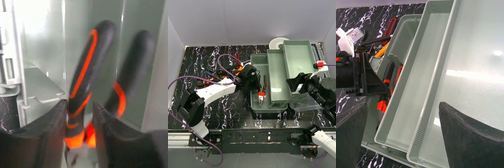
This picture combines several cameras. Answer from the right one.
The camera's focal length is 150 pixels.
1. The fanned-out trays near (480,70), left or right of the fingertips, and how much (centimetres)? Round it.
13 centimetres right.
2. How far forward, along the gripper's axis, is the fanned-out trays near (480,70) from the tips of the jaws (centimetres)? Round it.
10 centimetres.
